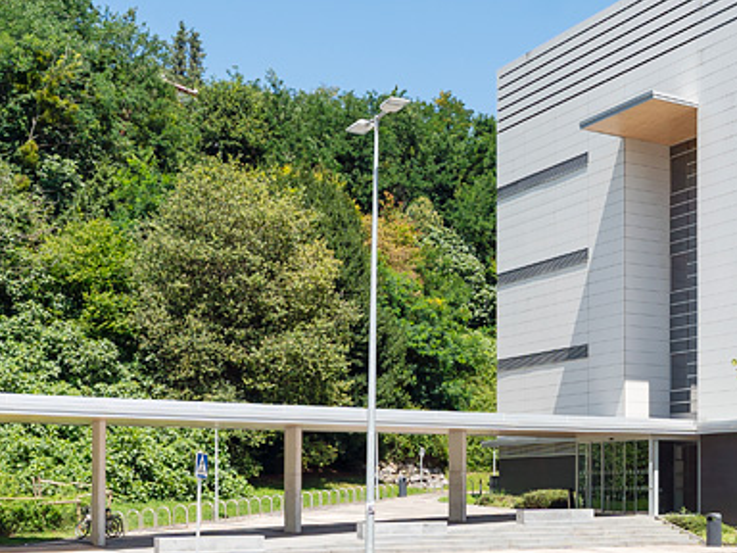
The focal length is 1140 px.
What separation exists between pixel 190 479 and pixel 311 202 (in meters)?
19.0

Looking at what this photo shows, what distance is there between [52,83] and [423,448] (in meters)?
29.7

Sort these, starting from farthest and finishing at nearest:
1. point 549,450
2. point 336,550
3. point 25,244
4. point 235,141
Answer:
point 235,141, point 25,244, point 549,450, point 336,550

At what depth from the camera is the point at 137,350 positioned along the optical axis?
54527mm

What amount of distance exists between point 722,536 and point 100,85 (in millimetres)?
45003

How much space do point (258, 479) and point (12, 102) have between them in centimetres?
2424

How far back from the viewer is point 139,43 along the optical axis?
7817 centimetres

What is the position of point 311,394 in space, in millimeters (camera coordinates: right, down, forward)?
(-2604, 5451, 52628)

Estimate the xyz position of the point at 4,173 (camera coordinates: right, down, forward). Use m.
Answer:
(-17.58, -4.97, 55.97)

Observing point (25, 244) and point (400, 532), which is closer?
point (400, 532)

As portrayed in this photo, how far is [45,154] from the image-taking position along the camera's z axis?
62543mm

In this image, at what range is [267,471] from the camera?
2346 inches

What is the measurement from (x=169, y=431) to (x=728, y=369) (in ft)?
79.1

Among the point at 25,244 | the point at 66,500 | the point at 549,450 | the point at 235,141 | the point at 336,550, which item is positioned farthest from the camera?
the point at 235,141

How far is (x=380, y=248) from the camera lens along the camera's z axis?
73744 mm

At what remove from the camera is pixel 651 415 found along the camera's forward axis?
42.2m

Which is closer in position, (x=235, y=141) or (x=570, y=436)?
(x=570, y=436)

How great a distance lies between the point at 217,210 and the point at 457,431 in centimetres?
1907

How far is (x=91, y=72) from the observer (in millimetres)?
67747

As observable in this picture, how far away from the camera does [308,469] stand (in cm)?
6204

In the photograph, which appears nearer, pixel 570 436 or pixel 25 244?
pixel 570 436

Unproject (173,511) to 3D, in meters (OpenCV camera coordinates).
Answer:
(-7.53, 9.11, 44.42)

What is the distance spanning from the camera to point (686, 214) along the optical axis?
42942 millimetres
